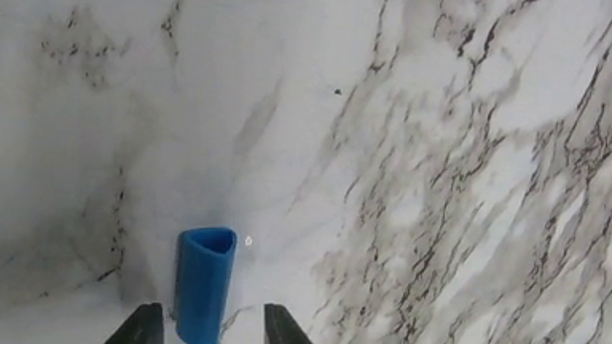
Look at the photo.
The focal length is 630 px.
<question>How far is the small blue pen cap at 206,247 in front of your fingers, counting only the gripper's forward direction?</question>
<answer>0.6 in</answer>
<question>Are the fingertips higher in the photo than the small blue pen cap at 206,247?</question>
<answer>no</answer>
